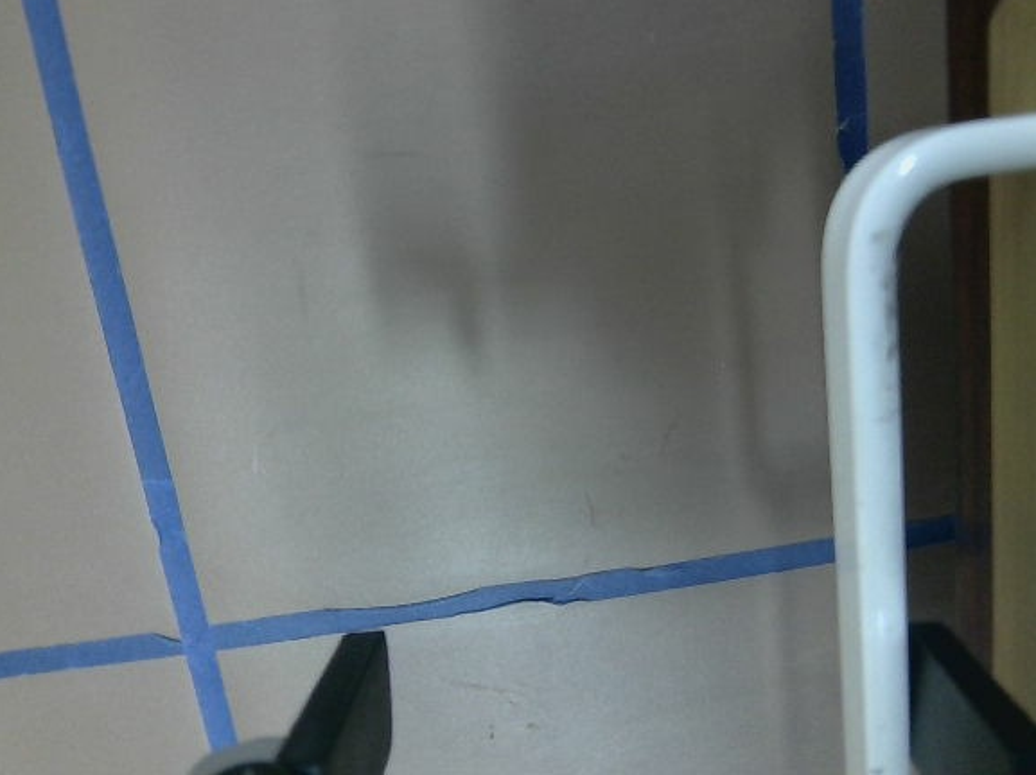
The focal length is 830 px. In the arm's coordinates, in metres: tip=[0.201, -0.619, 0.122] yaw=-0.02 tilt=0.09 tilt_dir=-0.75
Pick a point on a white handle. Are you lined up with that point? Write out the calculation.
White handle: at (875, 454)
Where the gripper would land: (586, 453)
Gap right in the image ≈ 0.041 m
Gap up in the image ≈ 0.040 m
Image right, in the arm's axes = (cos(yaw), sin(yaw)) = (cos(-0.02), sin(-0.02)) = (1.000, -0.020)
Image up, in the arm's axes = (-sin(yaw), cos(yaw)) = (0.020, 1.000)
Move = gap right · image right + gap up · image up = 0.041 · (1.000, -0.020) + 0.040 · (0.020, 1.000) = (0.042, 0.039) m
Target = tip + move = (0.201, -0.619) + (0.042, 0.039) = (0.243, -0.580) m
Distance to move = √(0.042² + 0.039²) = 0.057 m
Lined up (within 0.02 m)? 0.057 ≥ 0.02, so no
